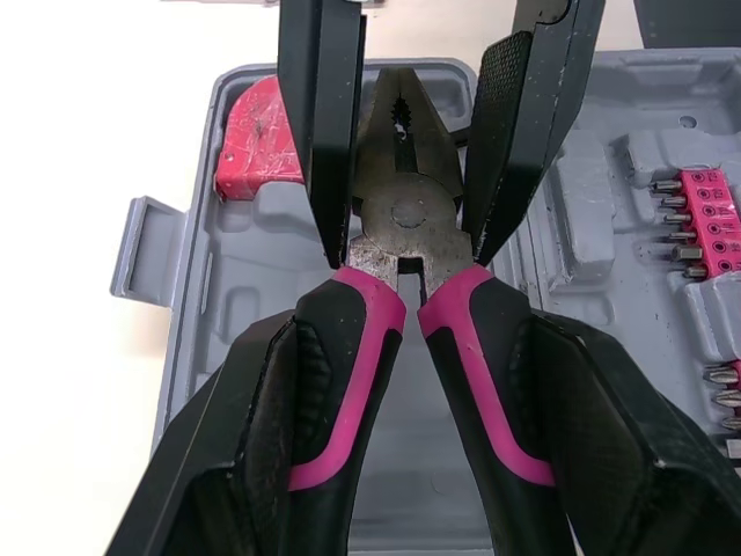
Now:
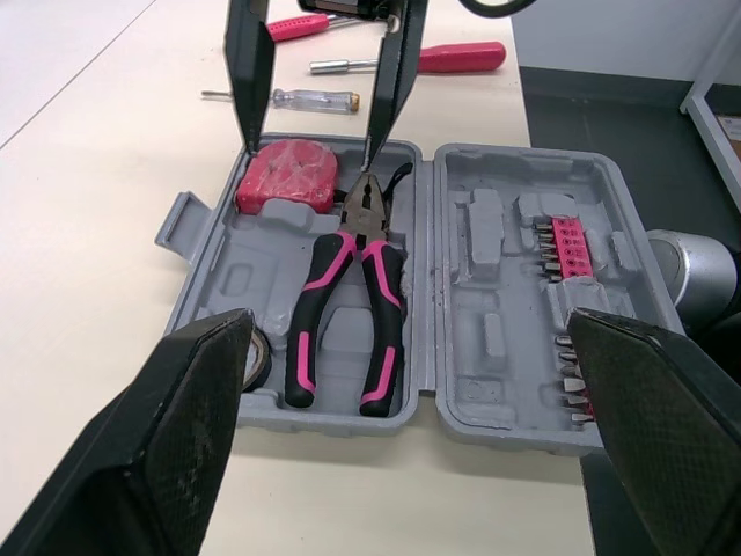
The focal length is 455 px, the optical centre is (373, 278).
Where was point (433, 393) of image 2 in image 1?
hidden
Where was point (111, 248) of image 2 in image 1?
[61, 277]
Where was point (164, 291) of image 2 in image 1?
[145, 339]
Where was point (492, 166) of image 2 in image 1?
hidden
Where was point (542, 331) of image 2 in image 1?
[679, 356]
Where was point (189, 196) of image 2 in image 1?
[147, 203]
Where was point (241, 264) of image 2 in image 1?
[242, 288]
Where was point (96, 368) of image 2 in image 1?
[76, 471]
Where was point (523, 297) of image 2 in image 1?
[648, 302]
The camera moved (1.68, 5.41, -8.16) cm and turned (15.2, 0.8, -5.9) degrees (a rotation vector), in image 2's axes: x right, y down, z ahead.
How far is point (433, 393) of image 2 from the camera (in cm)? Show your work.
In image 1: hidden, so can't triangulate
Estimated depth ≈ 20.2 cm
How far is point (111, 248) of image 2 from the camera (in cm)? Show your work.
In image 1: (61, 277)
Lens distortion: small
With the camera's turn undone = (61, 277) rotated by (-15.2, -0.8, 5.9) degrees = (39, 367)
Disparity in y = 367 - 248 = 119 px
Pixels from centre = 367 - 278 = 89 px
Depth = (focal length × move down - pixels from centre × move ahead) / disparity = (455 × 5.41 - 89 × (-8.16)) / 119 = (2461.55 - (-726.24)) / 119 = 3187.79 / 119 = 26.8 cm
